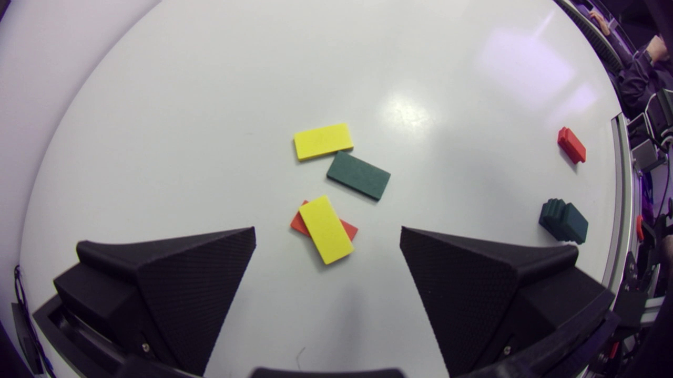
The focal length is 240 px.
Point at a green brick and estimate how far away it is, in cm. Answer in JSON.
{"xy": [358, 174], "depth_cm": 16.8}
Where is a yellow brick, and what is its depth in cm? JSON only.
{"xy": [326, 230], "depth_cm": 15.2}
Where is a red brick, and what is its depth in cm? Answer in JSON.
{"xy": [298, 223], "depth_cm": 15.9}
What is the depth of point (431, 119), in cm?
18.5
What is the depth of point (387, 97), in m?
0.19
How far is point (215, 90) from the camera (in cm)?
20.5
